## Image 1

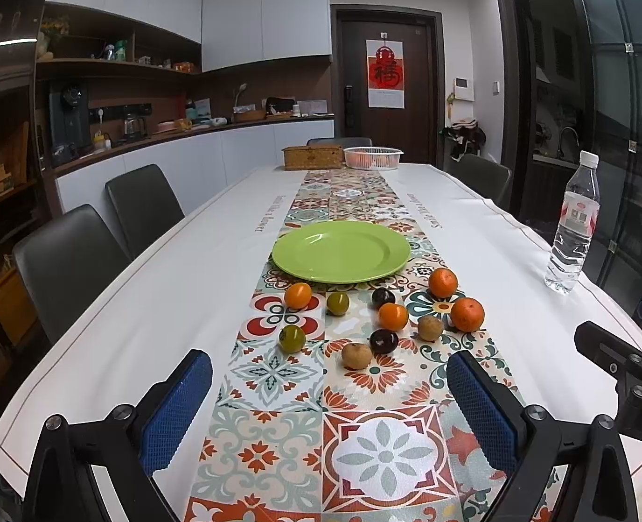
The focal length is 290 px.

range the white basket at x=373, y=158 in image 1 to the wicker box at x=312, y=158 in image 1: 25.9 cm
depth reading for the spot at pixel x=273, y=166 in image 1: 133.4 cm
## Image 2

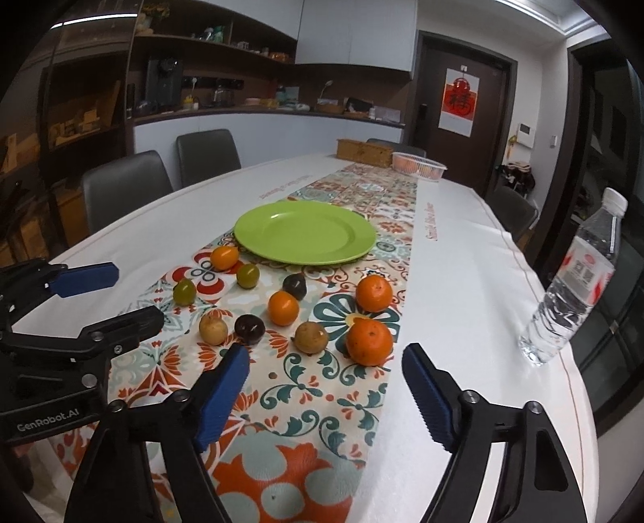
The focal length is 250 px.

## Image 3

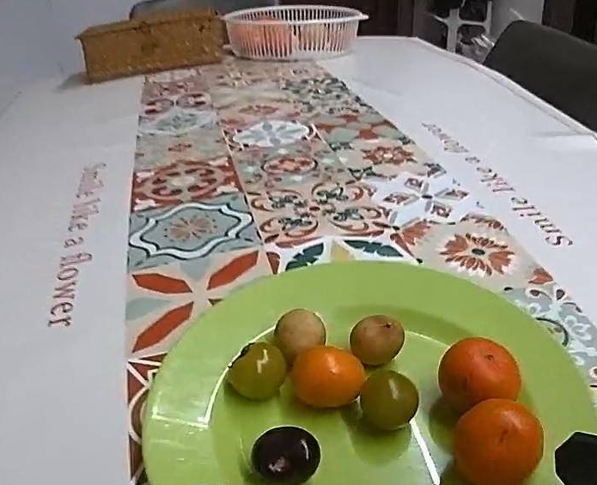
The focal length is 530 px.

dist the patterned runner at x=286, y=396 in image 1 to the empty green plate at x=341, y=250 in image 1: 28.0 cm
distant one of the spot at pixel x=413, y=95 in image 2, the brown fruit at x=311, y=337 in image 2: the spot at pixel x=413, y=95 in image 2
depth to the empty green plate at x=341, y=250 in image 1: 47.0 cm
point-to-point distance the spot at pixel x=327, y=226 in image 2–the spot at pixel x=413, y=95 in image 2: 209.9 cm
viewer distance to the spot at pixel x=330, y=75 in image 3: 80.9 cm
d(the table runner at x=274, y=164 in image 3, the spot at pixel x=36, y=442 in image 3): 34.0 cm
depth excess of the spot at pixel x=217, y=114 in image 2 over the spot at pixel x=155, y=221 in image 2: 63.9 cm
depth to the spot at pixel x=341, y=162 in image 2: 99.3 cm
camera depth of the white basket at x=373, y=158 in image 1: 112.7 cm
